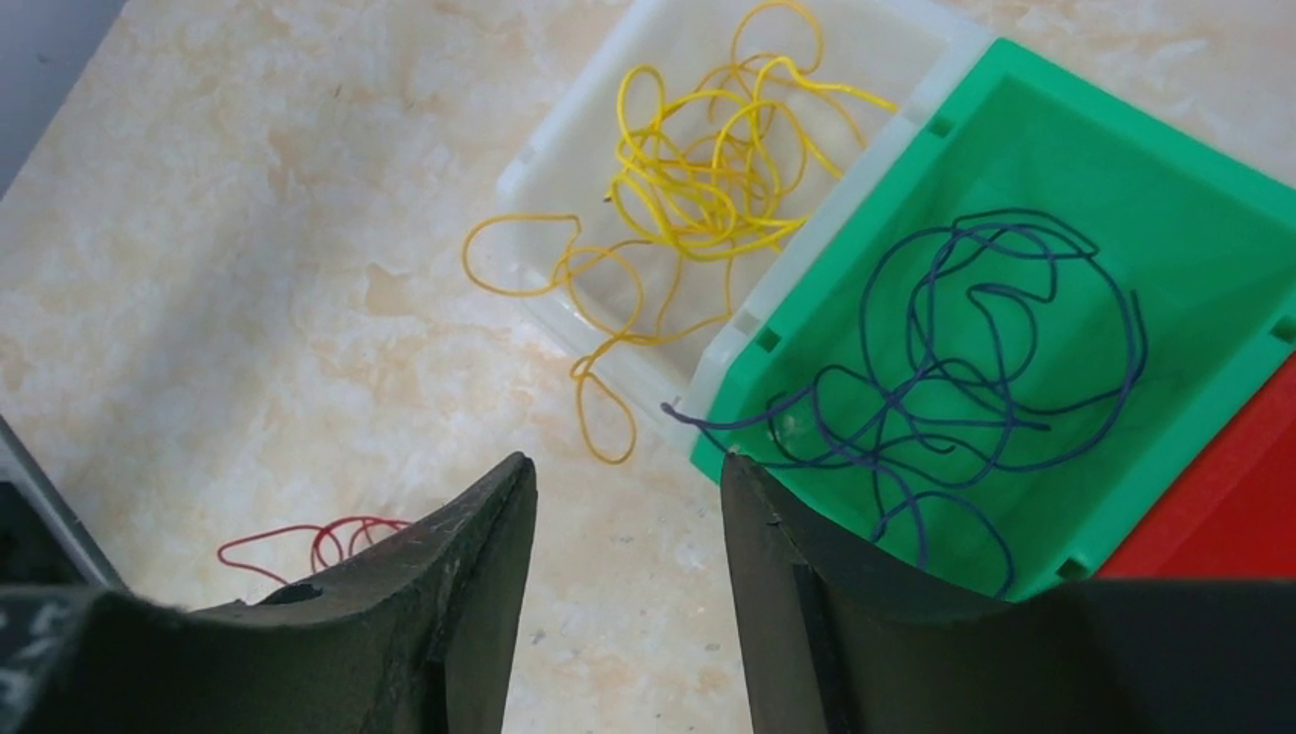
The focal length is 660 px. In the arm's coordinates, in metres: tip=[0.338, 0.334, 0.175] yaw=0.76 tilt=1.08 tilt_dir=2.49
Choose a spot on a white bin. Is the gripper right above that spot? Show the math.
White bin: pixel (558, 153)
Spot straight below the gripper: (734, 480)
Offset right in the picture ≈ -0.055 m
Offset up in the picture ≈ 0.125 m
Picture right, in the arm's axes = (cos(yaw), sin(yaw)) = (cos(0.76), sin(0.76)) = (0.725, 0.689)
Picture up, in the arm's axes = (-sin(yaw), cos(yaw)) = (-0.689, 0.725)
Move = offset right * picture right + offset up * picture up = -0.055 * (0.725, 0.689) + 0.125 * (-0.689, 0.725) = (-0.126, 0.053) m
Target = tip + move = (0.338, 0.334) + (-0.126, 0.053) = (0.212, 0.387) m
Length of the move = sqrt((-0.126)^2 + 0.053^2) = 0.137 m
Lined up (within 0.02 m)? 0.137 >= 0.02, so no
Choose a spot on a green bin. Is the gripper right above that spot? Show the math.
Green bin: pixel (1070, 138)
Spot straight below the gripper: (734, 480)
Offset right in the picture ≈ 0.125 m
Offset up in the picture ≈ 0.108 m
Picture right, in the arm's axes = (cos(yaw), sin(yaw)) = (cos(0.76), sin(0.76)) = (0.725, 0.689)
Picture up, in the arm's axes = (-sin(yaw), cos(yaw)) = (-0.689, 0.725)
Move = offset right * picture right + offset up * picture up = 0.125 * (0.725, 0.689) + 0.108 * (-0.689, 0.725) = (0.016, 0.164) m
Target = tip + move = (0.338, 0.334) + (0.016, 0.164) = (0.354, 0.498) m
Length of the move = sqrt(0.016^2 + 0.164^2) = 0.165 m
Lined up (within 0.02 m)? 0.165 >= 0.02, so no
